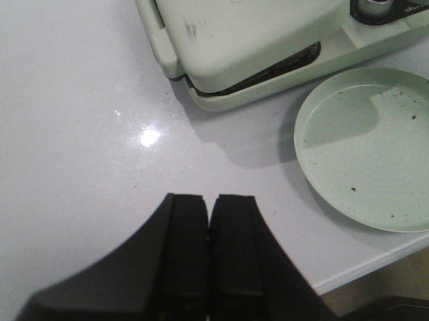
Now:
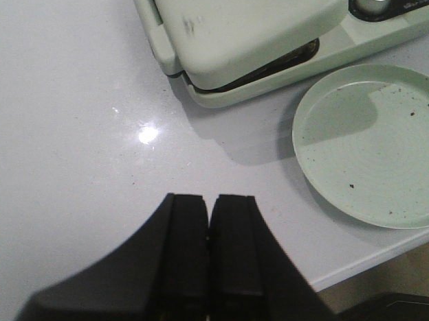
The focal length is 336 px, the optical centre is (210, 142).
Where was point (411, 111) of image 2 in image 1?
[412, 114]
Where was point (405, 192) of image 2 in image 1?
[407, 195]
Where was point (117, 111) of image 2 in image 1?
[119, 114]
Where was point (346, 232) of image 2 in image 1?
[348, 235]
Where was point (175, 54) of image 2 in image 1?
[177, 58]
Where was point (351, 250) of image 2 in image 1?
[353, 254]
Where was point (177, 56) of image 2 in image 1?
[179, 60]
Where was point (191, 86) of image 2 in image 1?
[193, 89]
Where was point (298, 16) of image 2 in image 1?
[299, 19]
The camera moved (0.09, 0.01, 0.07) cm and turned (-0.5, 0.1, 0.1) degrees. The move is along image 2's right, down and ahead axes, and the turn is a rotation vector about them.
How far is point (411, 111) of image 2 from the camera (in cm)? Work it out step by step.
Match in image 1: (412, 114)
Lens distortion: small
Without the rotation = (412, 114) rotated by (0.5, -0.1, -0.1) degrees = (411, 111)
Parallax in x = 411 - 411 = 0 px, too small to triangulate
Estimated depth ≈ 37.0 cm
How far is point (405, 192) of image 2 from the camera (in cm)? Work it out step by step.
Match in image 1: (407, 195)
Lens distortion: small
Without the rotation = (407, 195) rotated by (0.5, -0.1, -0.1) degrees = (406, 192)
Parallax in x = 406 - 405 = 1 px, too small to triangulate
Estimated depth ≈ 33.5 cm
